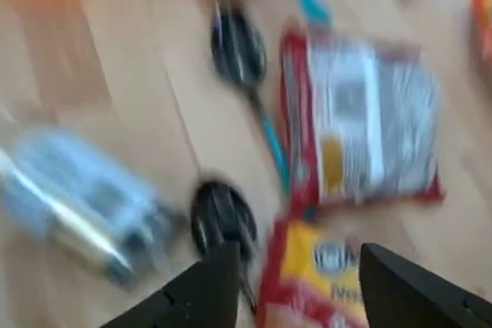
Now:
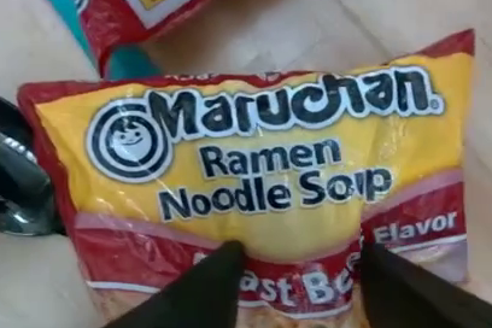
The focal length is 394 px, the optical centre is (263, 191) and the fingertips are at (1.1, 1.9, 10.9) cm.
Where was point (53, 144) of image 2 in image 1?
[288, 242]
